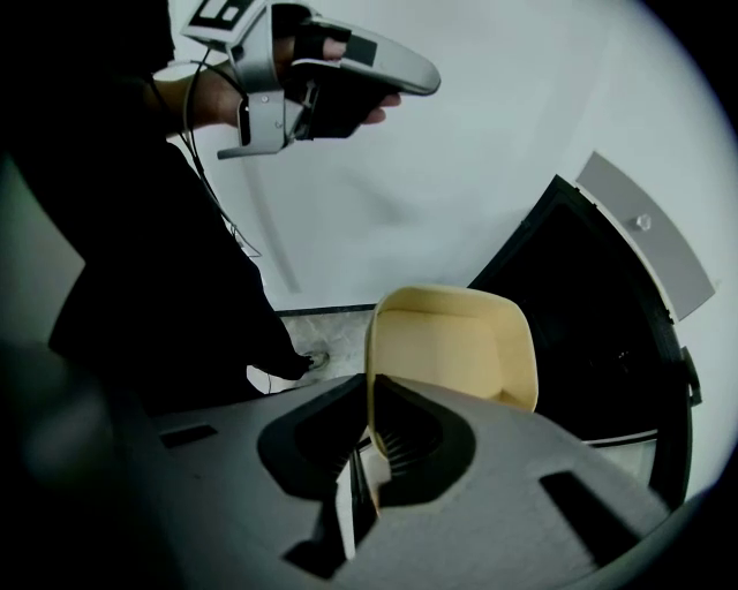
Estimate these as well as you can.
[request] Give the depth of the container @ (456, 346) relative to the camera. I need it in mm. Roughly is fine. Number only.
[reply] 153
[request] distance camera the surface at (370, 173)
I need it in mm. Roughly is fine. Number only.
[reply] 466
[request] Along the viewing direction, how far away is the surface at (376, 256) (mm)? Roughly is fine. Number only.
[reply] 775
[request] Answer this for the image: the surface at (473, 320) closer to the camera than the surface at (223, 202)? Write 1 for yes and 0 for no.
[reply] 1
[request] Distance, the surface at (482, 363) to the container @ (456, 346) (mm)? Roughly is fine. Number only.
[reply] 38
